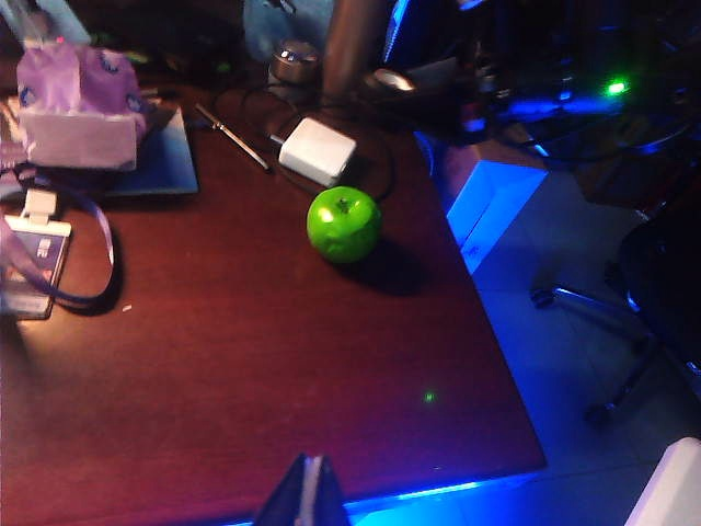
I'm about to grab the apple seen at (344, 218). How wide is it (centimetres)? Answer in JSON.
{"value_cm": 7.8}
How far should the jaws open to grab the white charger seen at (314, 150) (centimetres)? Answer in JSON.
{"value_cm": 8.0}
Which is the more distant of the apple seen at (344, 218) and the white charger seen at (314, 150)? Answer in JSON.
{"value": "white charger"}
